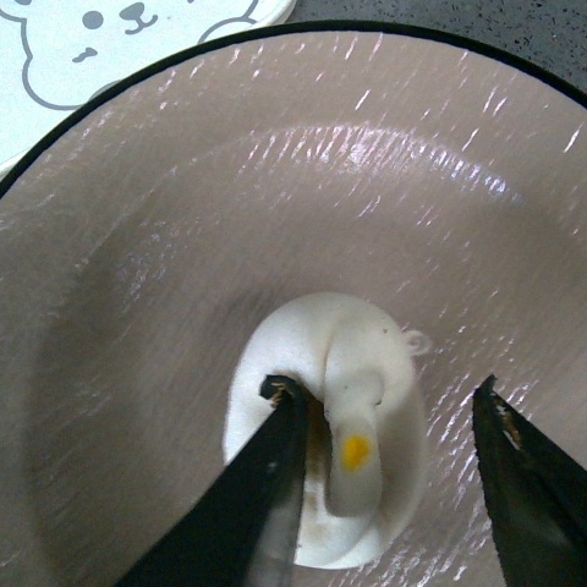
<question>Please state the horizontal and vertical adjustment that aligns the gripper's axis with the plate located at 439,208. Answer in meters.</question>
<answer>0.020 meters right / 0.022 meters up</answer>
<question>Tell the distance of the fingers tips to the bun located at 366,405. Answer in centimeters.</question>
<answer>1.0 centimeters</answer>
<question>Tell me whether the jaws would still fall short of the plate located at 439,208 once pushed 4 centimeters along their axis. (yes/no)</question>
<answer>yes</answer>
